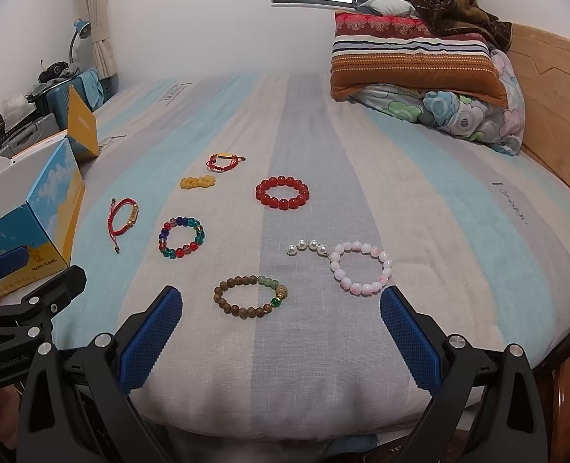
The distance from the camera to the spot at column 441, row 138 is 60 cm.
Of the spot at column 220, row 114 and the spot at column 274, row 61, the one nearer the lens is the spot at column 220, row 114.
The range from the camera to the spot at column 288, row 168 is 41 cm.
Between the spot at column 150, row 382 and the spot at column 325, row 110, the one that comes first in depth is the spot at column 150, row 382.
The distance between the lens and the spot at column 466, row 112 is 54 cm.
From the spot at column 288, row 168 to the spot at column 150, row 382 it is 37 cm.
